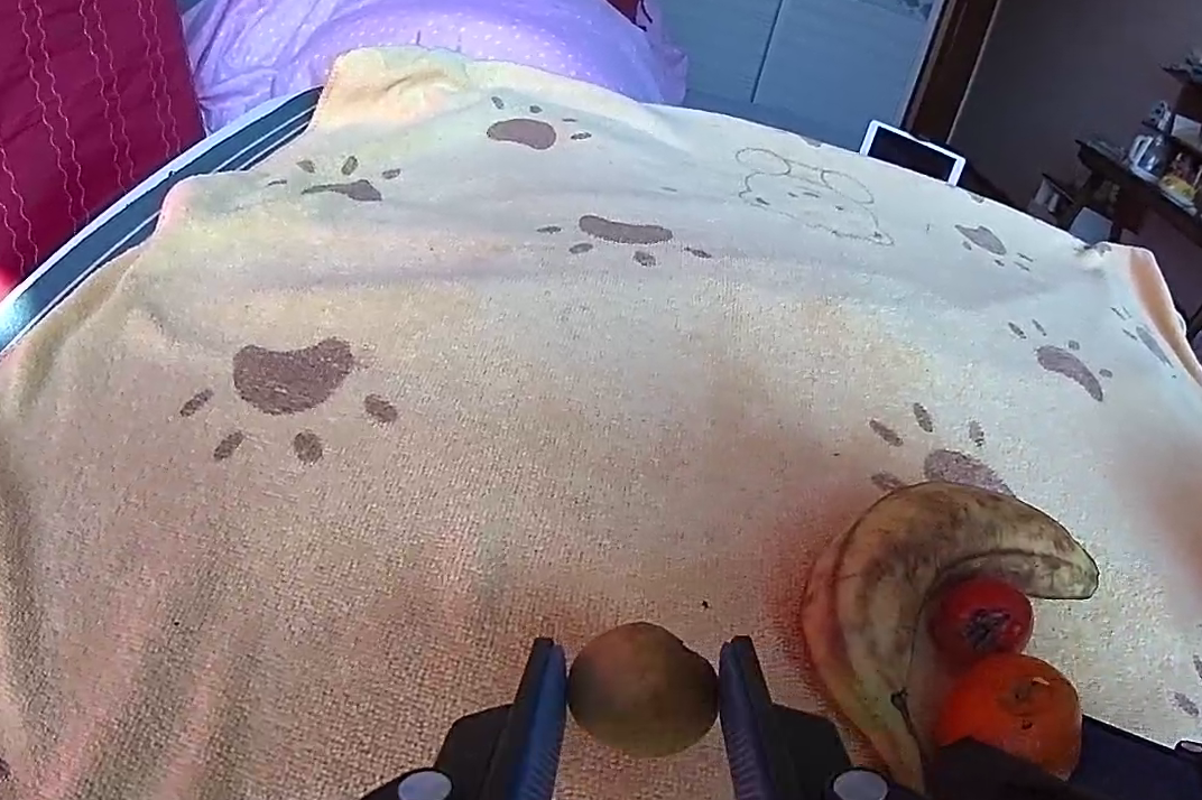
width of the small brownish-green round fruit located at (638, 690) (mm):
28
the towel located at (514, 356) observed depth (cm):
22.3
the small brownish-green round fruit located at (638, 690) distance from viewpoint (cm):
12.0
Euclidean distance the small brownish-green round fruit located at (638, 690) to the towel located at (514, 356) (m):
0.136
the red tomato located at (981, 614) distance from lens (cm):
16.1
